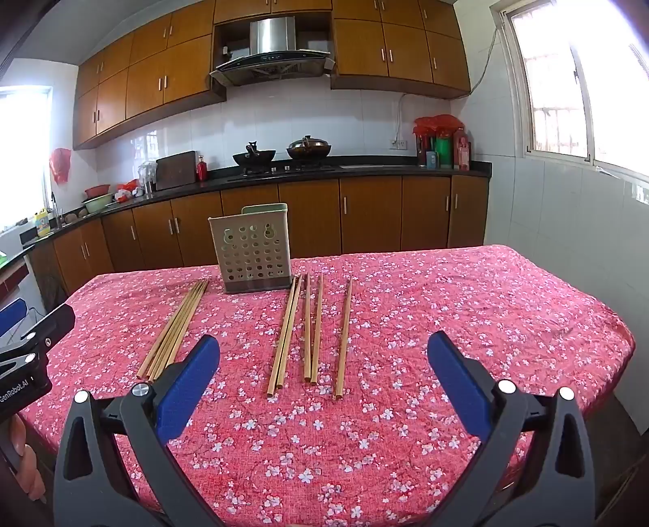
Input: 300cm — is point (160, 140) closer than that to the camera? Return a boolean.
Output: True
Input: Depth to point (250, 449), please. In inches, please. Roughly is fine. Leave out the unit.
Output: 7
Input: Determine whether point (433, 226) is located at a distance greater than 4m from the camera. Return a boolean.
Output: False
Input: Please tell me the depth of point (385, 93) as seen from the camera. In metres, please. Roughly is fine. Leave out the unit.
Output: 1.75
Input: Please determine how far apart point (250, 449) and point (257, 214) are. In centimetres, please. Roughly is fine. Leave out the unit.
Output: 32
